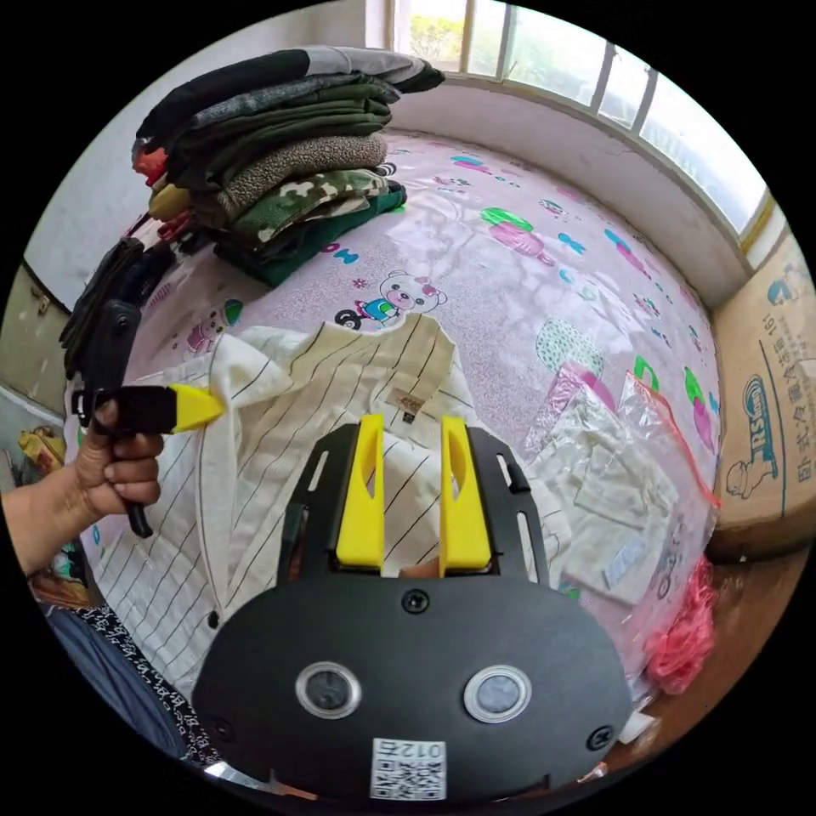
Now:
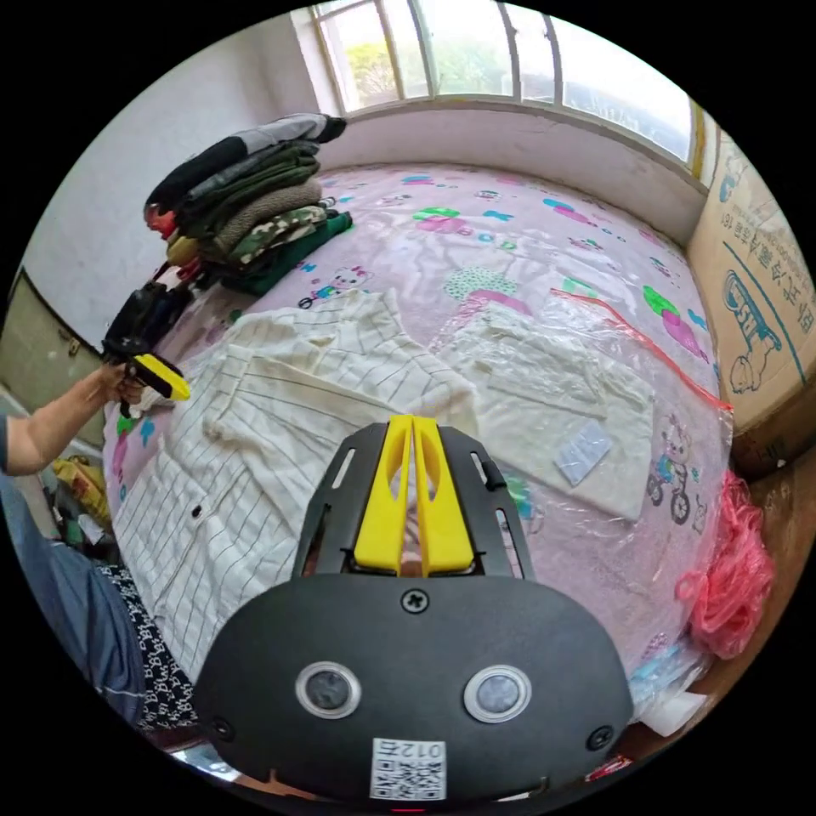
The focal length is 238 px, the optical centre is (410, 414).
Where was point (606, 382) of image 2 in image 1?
[653, 494]
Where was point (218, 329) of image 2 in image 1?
[206, 327]
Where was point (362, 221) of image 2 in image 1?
[417, 202]
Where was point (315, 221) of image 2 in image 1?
[373, 194]
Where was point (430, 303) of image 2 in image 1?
[522, 370]
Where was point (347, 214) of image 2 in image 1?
[403, 189]
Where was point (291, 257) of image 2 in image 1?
[323, 235]
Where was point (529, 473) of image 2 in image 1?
[585, 582]
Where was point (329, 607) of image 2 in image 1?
on the gripper
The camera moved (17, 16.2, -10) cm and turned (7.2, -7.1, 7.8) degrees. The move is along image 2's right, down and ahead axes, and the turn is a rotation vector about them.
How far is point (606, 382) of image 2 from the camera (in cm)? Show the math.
Match in image 1: (653, 494)
Lens distortion: too large to triangulate
Estimated depth ≈ 30.4 cm
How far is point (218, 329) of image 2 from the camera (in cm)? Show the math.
Match in image 1: (206, 327)
Lens distortion: too large to triangulate
Estimated depth ≈ 51.0 cm
